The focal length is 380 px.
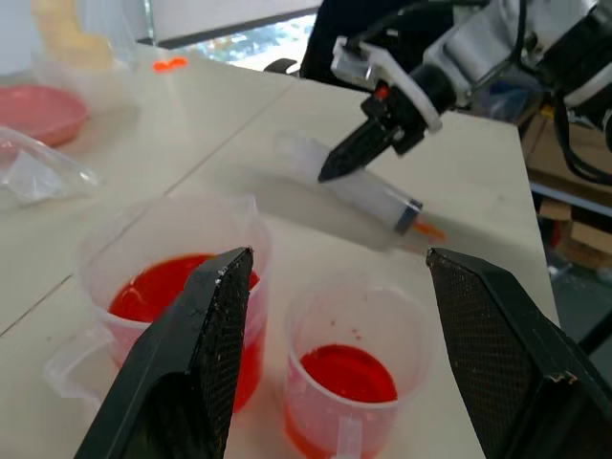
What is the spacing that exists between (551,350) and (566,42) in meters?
0.310

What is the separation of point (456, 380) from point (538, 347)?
29mm

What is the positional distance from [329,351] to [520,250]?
252mm

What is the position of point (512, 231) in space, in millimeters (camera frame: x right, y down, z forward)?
(215, 1, 388)

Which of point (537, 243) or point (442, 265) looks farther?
point (537, 243)

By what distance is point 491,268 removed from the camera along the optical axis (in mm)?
78

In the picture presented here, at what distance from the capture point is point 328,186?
36.5 cm

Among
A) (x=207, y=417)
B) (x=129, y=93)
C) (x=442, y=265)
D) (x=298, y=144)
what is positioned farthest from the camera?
(x=129, y=93)

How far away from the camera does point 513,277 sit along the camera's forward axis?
0.075 meters

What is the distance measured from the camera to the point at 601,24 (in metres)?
0.265

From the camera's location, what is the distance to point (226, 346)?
7.5cm

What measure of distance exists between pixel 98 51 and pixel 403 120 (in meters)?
0.410

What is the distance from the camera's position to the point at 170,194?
0.391 meters

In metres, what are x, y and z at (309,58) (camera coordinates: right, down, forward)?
(0.013, -0.549, 1.194)

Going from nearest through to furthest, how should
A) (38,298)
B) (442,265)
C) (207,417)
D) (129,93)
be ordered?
(207,417), (442,265), (38,298), (129,93)

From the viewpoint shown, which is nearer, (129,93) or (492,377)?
(492,377)

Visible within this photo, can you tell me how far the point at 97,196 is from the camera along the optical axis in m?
0.376

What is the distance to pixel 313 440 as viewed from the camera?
0.195 meters

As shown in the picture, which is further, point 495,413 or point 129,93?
point 129,93

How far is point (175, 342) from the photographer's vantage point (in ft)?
0.206

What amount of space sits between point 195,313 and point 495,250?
1.181 feet

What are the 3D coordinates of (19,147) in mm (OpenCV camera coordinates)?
(-268, -78, 349)

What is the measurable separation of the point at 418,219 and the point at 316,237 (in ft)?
0.369
